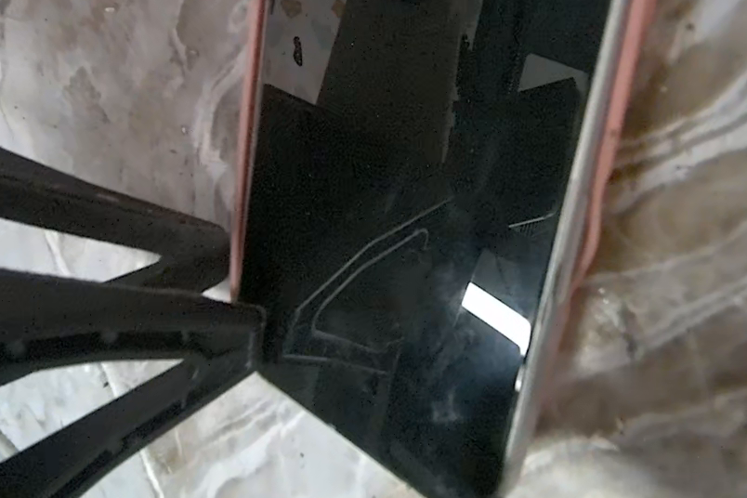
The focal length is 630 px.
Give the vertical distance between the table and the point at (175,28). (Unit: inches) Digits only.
0.0
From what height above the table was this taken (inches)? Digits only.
4.2
